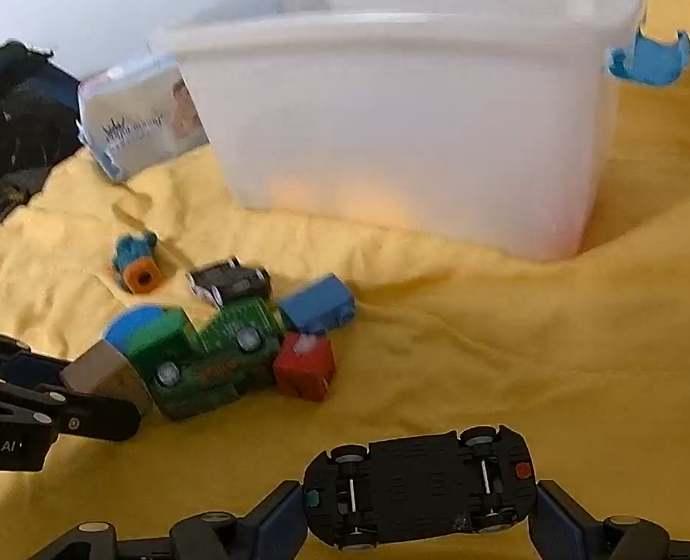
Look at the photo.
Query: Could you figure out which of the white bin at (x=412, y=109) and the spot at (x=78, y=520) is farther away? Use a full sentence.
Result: Comparing the white bin at (x=412, y=109) with the spot at (x=78, y=520), the object at greater depth is the white bin at (x=412, y=109).
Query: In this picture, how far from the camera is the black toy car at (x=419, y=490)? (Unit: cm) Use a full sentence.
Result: Seen from the camera, the black toy car at (x=419, y=490) lies at a depth of 13.0 cm.
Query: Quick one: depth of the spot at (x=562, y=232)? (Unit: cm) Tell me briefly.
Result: The spot at (x=562, y=232) is at a depth of 27.2 cm.
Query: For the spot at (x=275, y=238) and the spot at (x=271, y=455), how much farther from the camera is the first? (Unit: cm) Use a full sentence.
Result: Relative to the camera, the spot at (x=275, y=238) is deeper than the spot at (x=271, y=455) by 13.5 cm.
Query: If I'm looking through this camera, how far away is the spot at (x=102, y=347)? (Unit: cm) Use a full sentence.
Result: Looking through the camera, the spot at (x=102, y=347) is about 24.6 cm away.
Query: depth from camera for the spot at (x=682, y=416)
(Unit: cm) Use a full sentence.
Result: By my estimate, the spot at (x=682, y=416) is 18.3 cm from the camera.
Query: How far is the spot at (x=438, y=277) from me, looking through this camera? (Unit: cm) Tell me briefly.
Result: The depth of the spot at (x=438, y=277) is 27.5 cm.
